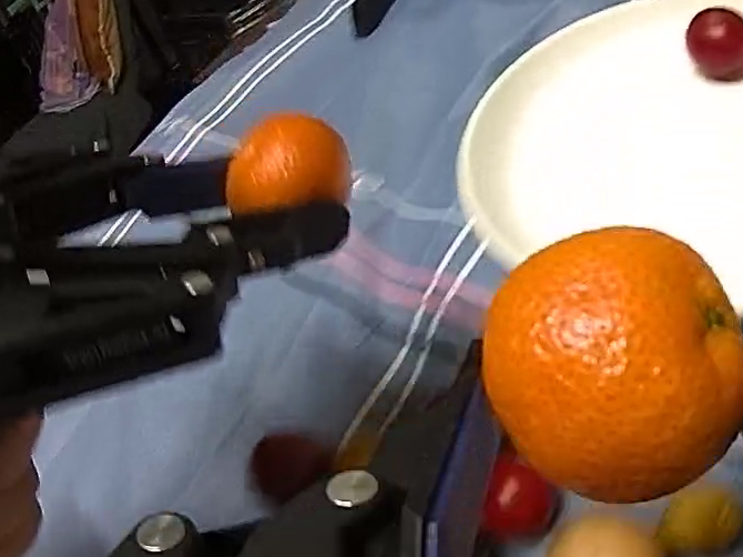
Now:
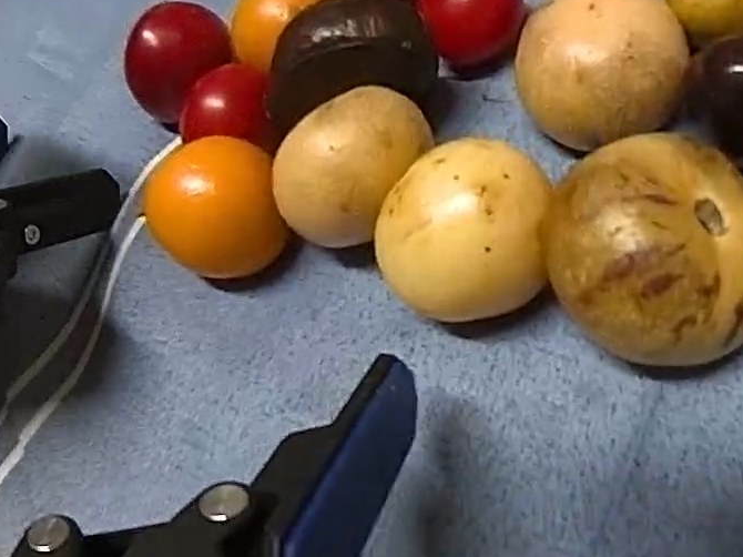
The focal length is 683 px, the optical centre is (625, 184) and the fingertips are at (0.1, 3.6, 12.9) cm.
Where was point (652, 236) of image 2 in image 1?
out of view
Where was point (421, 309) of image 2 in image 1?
out of view
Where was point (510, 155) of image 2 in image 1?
out of view
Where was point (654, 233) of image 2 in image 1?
out of view
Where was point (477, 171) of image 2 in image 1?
out of view
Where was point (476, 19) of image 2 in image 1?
[517, 517]
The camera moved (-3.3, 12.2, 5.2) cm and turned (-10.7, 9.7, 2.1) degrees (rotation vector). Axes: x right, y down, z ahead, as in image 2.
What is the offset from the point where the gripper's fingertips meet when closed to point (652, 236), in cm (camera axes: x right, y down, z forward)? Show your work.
Same point in image 1: out of view, so can't triangulate
Depth by eye: about 11.1 cm
Right of the camera = (x - centre x) * depth / focal length = (652 - 625) * 11.1 / 683 = 0.4 cm
Down from the camera = (y - centre y) * depth / focal length = (236 - 184) * 11.1 / 683 = 0.8 cm
Offset = (right, down, depth) - fingertips = (0.4, 0.8, 11.1) - (0.1, 3.6, 12.9) = (0.3, -2.8, -1.8) cm
Between the fingers? no
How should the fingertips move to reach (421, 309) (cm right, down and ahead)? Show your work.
Same point in image 1: out of view, so can't triangulate
Depth by eye: about 12.7 cm
Right of the camera: about -4.0 cm
Down from the camera: about 2.4 cm
Offset = (right, down, depth) - fingertips = (-4.0, 2.4, 12.7) - (0.1, 3.6, 12.9) = (-4.1, -1.2, -0.2) cm
Between the fingers? maybe
